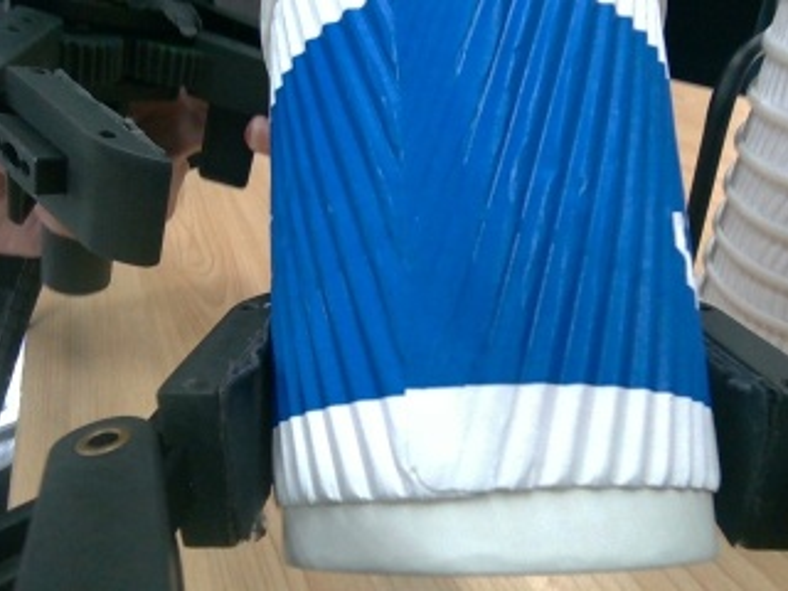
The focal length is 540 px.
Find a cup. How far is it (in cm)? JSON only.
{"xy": [481, 247], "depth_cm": 6.1}
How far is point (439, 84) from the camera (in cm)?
6.2
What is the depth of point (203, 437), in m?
0.065
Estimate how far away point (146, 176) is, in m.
0.092
